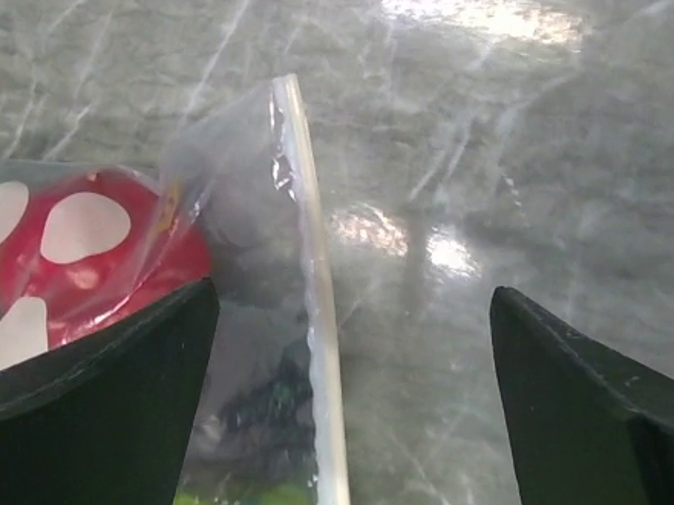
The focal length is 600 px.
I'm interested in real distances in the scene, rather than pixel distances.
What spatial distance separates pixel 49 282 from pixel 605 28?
0.208 metres

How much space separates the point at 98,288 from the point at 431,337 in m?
0.128

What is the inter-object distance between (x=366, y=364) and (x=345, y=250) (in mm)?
52

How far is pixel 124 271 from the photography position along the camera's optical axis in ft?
0.658

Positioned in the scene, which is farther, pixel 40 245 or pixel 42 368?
pixel 40 245

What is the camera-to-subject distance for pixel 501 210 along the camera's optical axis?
0.739ft

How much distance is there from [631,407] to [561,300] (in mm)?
159

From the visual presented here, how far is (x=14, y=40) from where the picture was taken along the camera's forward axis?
27.6 centimetres

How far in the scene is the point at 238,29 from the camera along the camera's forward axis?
241 millimetres

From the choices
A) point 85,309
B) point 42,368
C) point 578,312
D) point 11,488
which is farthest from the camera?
point 578,312

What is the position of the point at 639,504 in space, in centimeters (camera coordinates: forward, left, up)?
(6.4, -3.3, -2.8)

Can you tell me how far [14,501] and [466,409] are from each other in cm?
20.5

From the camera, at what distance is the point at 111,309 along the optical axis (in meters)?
0.196

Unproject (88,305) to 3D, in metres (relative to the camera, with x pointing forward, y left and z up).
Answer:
(0.199, 0.080, -0.017)

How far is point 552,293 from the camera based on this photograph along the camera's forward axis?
0.747ft

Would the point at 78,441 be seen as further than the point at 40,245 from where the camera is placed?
No

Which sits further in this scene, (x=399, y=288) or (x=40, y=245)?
(x=399, y=288)

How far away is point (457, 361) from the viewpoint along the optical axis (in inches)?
9.76

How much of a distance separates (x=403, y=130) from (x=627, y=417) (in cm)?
17.2

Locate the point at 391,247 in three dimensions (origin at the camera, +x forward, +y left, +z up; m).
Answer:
(0.244, -0.022, 0.002)

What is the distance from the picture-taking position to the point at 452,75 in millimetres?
218

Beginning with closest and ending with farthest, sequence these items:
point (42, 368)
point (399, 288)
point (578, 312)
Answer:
point (42, 368) < point (578, 312) < point (399, 288)

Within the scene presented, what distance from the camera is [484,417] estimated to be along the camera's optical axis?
0.822 ft
